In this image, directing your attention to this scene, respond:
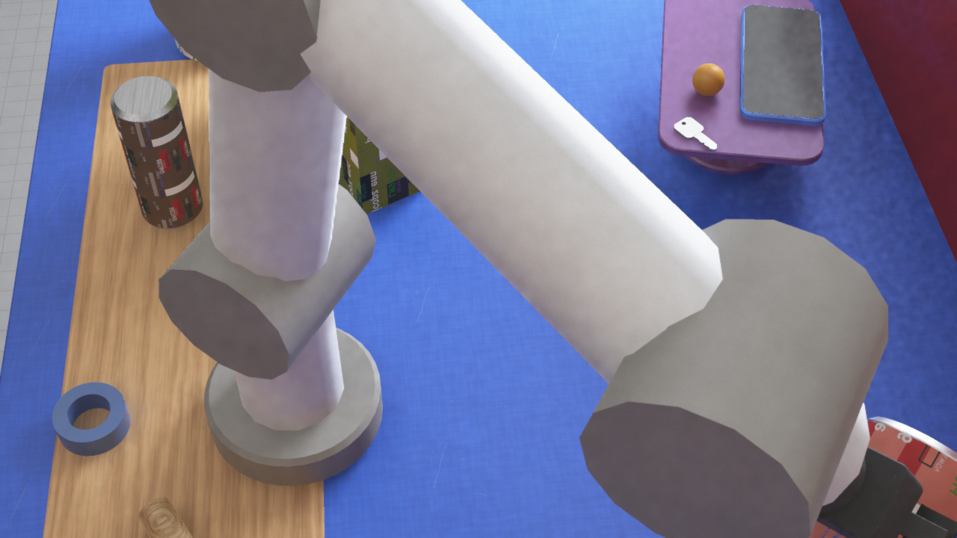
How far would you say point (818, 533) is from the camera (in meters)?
0.744

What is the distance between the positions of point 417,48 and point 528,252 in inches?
4.12

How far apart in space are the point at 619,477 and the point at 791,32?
695 mm

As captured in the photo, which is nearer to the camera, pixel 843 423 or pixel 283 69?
pixel 843 423

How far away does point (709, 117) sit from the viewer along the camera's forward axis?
1.095m

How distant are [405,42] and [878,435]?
0.364m

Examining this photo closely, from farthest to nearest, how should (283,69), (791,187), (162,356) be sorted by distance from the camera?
(791,187)
(162,356)
(283,69)

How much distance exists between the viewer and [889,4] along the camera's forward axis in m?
1.204

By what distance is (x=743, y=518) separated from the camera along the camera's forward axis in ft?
1.760

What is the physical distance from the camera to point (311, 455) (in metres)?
0.945

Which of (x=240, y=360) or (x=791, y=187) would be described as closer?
(x=240, y=360)

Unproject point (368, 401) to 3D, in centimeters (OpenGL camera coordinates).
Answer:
(-8.1, -9.8, -97.4)

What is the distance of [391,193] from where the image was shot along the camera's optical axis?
113.9cm

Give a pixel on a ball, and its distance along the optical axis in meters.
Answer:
(708, 79), 1.091 meters

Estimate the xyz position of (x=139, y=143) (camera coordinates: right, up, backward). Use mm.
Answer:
(-270, 100, -1047)

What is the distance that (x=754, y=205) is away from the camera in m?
1.149

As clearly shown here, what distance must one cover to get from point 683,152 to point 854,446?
1.692 feet

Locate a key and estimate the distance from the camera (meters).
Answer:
(694,132), 1.079 meters

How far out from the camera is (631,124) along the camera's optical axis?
3.982 ft
